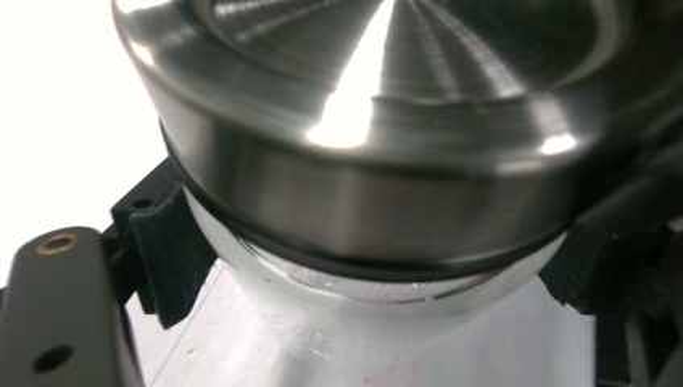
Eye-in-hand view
Of the spot at pixel (x=16, y=315) and the spot at pixel (x=144, y=194), which is a longer way from the camera?
(A) the spot at pixel (x=16, y=315) (B) the spot at pixel (x=144, y=194)
B
distance the spot at pixel (x=16, y=315) and the spot at pixel (x=78, y=65)
(A) 467 millimetres (B) 109 millimetres (C) 287 millimetres (D) 177 millimetres
C
Check whether the distance from the camera to the spot at pixel (x=115, y=34) exceeds 500 millimetres.
(A) Yes (B) No
B
please estimate depth for the spot at pixel (x=41, y=194)
(A) 209 millimetres (B) 326 millimetres
A
how far is the spot at pixel (x=189, y=273) from the spot at pixel (x=144, y=194) in real life
(A) 10 millimetres (B) 21 millimetres
B
